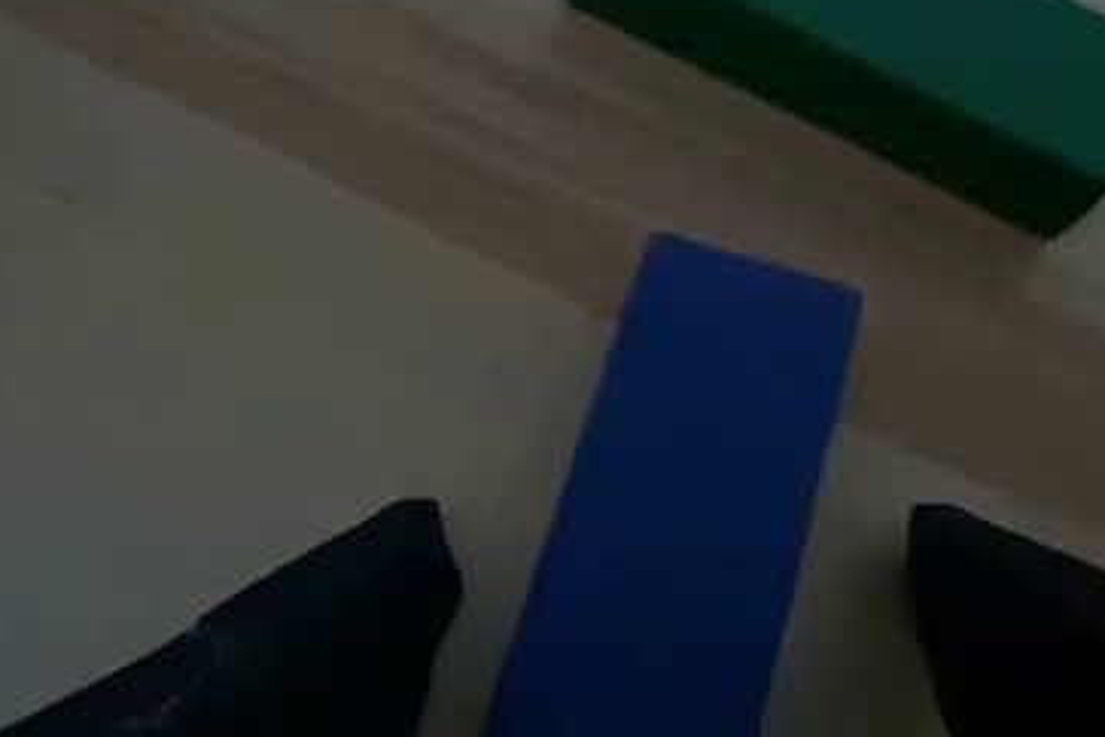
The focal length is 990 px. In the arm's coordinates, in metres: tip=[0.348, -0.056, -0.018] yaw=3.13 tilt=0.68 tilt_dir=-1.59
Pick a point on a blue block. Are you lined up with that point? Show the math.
Blue block: pixel (686, 516)
Where the gripper would land if it went straight down: (679, 535)
Error right in the picture ≈ -0.001 m
Error up in the picture ≈ -0.002 m
Picture right, in the arm's axes = (cos(yaw), sin(yaw)) = (cos(3.13), sin(3.13)) = (-1.000, 0.012)
Picture up, in the arm's axes = (-sin(yaw), cos(yaw)) = (-0.012, -1.000)
Move = error right * picture right + error up * picture up = -0.001 * (-1.000, 0.012) + (-0.002) * (-0.012, -1.000) = (0.001, 0.002) m
Target = tip + move = (0.348, -0.056) + (0.001, 0.002) = (0.349, -0.054) m
Length of the move = sqrt(0.001^2 + 0.002^2) = 0.002 m
Lined up (within 0.02 m)? 0.002 < 0.02, so yes
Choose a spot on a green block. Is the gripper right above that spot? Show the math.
Green block: pixel (866, 13)
Where the gripper would land if it went straight down: (679, 535)
Error right in the picture ≈ 0.021 m
Error up in the picture ≈ 0.056 m
Picture right, in the arm's axes = (cos(yaw), sin(yaw)) = (cos(3.13), sin(3.13)) = (-1.000, 0.012)
Picture up, in the arm's axes = (-sin(yaw), cos(yaw)) = (-0.012, -1.000)
Move = error right * picture right + error up * picture up = 0.021 * (-1.000, 0.012) + 0.056 * (-0.012, -1.000) = (-0.022, -0.056) m
Target = tip + move = (0.348, -0.056) + (-0.022, -0.056) = (0.326, -0.112) m
Length of the move = sqrt((-0.022)^2 + (-0.056)^2) = 0.060 m
Lined up (within 0.02 m)? 0.060 >= 0.02, so no
